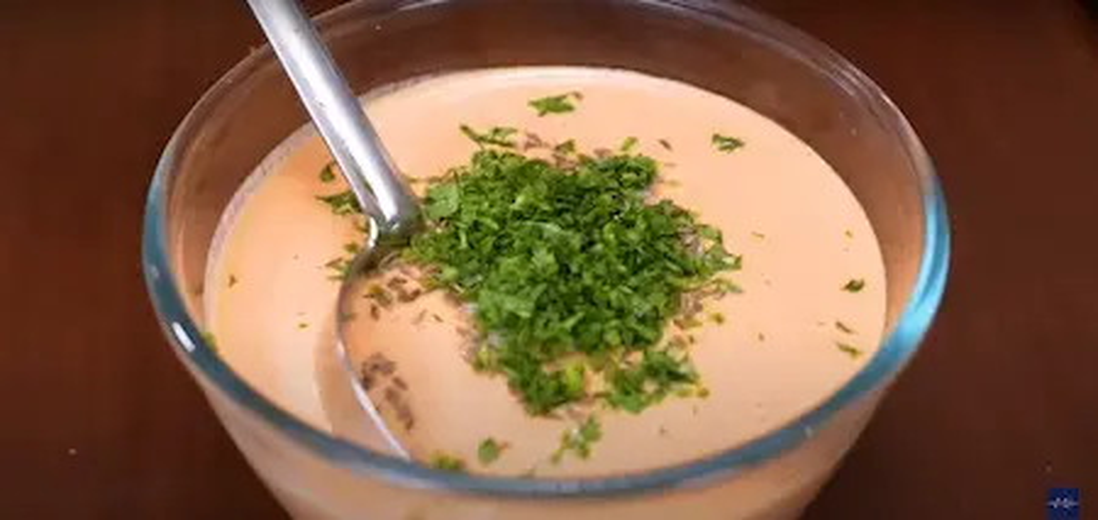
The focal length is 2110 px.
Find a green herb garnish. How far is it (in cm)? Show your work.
Location: (569, 272)
Endpoints: (428, 194), (696, 377)
Size in pixels = √((696 − 428)² + (377 − 194)²) = 325 px
Physical size ≈ 8.2 cm
Depth = focal length × physical size ÷ size in pixels = 2110 × 8.2 ÷ 325 = 53.2 cm
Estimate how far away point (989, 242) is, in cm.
63.6
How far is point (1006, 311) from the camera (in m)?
0.61
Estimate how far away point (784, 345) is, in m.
0.53
